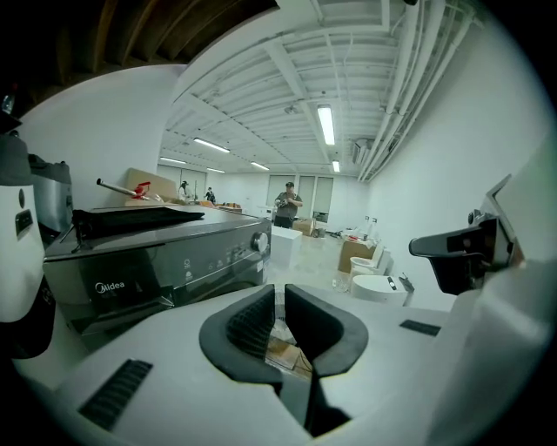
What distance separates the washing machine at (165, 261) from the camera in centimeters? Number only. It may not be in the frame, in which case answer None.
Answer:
21
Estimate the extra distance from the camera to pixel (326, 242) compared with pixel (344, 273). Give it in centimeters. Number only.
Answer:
208
